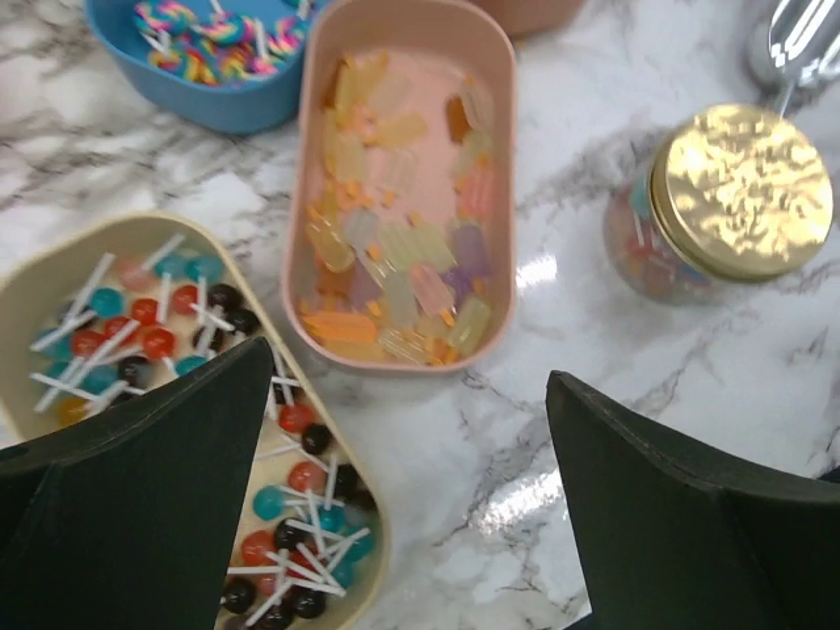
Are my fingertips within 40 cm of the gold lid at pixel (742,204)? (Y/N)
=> Y
